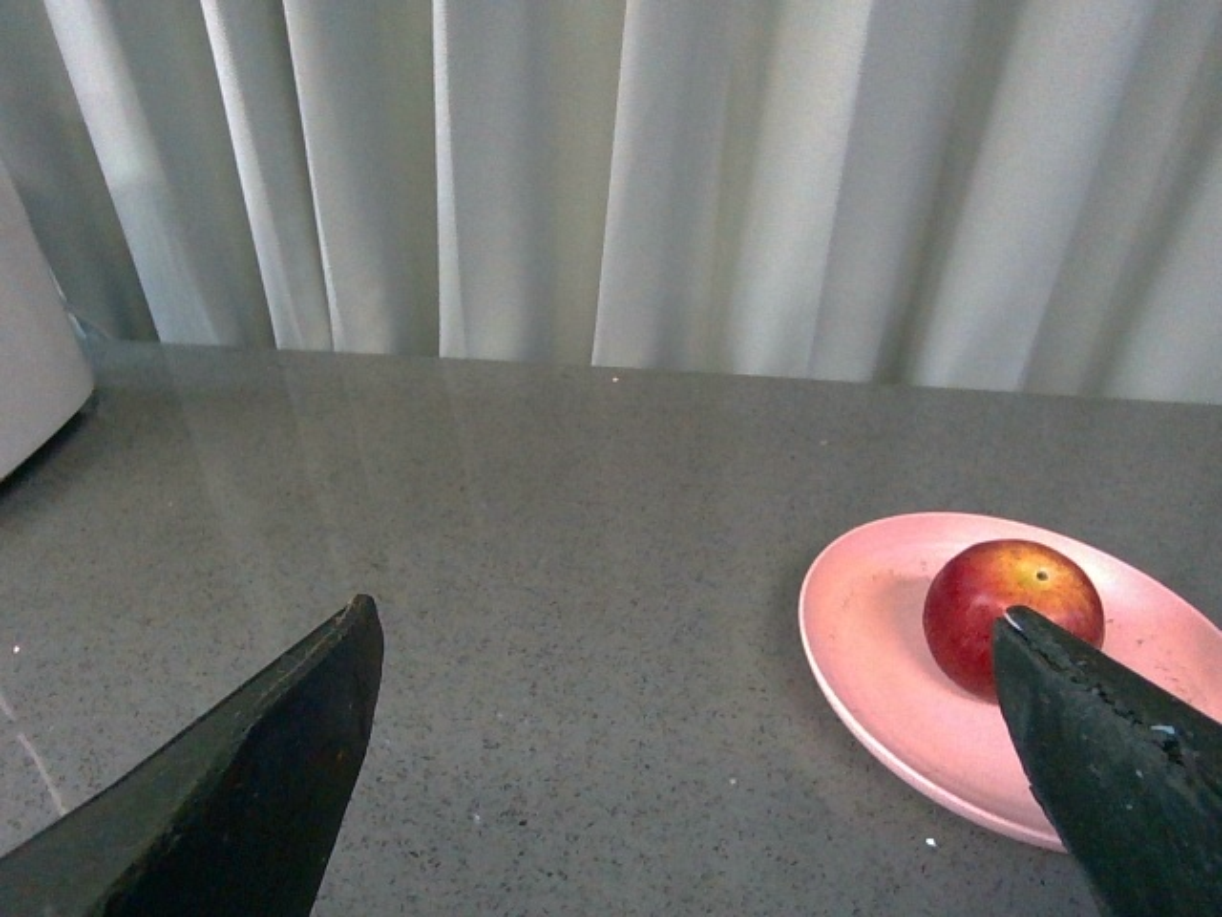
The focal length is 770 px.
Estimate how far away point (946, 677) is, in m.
0.397
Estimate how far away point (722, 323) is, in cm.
71.4
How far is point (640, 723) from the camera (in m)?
0.376
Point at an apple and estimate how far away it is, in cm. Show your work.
Pixel: (990, 577)
Edges: (929, 650), (1082, 571)
Span in the image = √((1082 - 929)² + (650 - 571)²) = 172 px
Real span ≈ 8.0 cm
Depth = focal length × real span / span in the image = 770 × 8.0 / 172 = 35.8 cm
